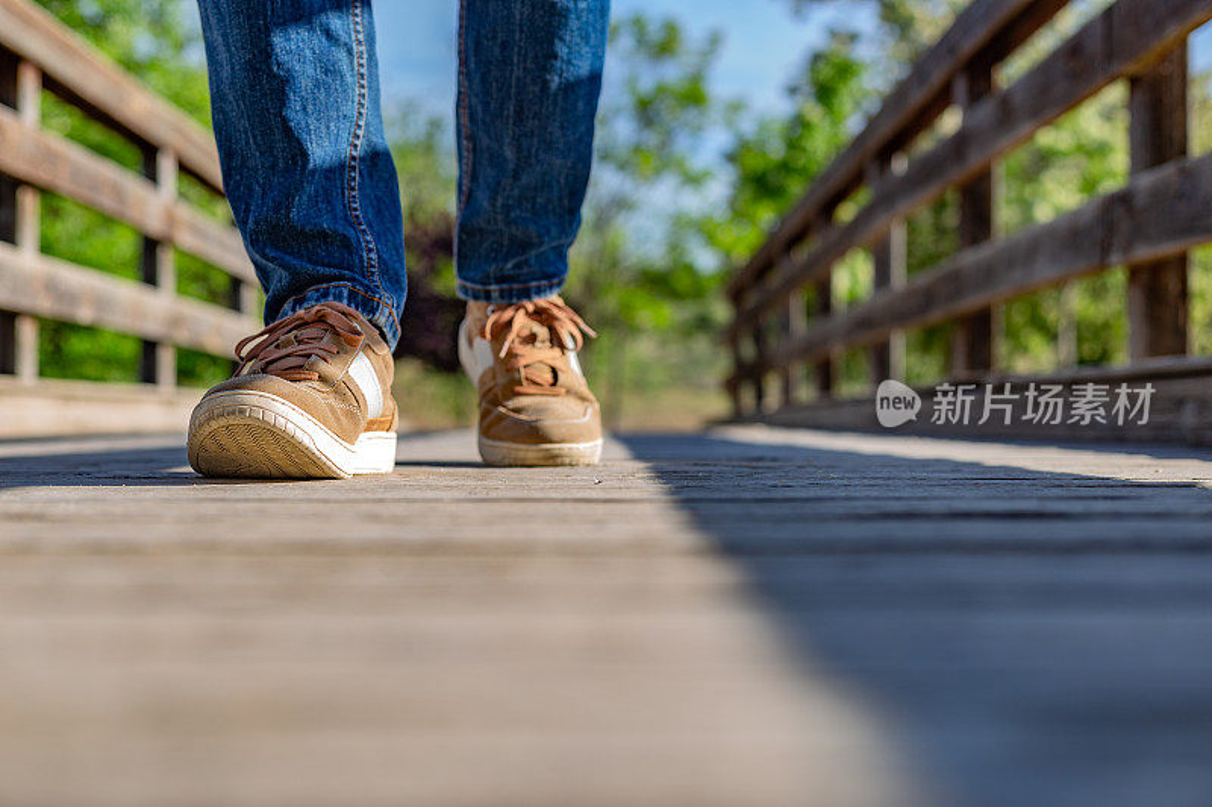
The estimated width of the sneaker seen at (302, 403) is 13 cm.
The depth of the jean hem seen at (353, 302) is 115 cm.
